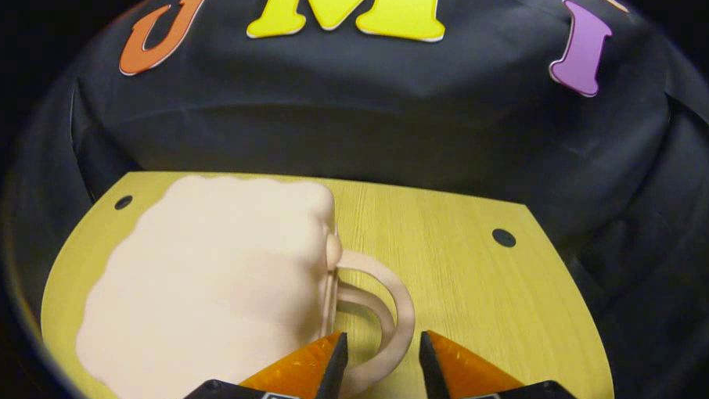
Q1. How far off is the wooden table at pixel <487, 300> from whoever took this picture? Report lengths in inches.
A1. 9.8 in

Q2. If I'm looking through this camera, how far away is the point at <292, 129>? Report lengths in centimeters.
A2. 40.0 cm

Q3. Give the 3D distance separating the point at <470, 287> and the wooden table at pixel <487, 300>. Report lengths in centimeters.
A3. 3.0 cm

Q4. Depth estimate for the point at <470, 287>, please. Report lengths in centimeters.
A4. 26.6 cm

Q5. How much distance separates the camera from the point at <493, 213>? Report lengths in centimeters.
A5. 39.2 cm

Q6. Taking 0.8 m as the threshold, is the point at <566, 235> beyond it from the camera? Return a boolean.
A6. false

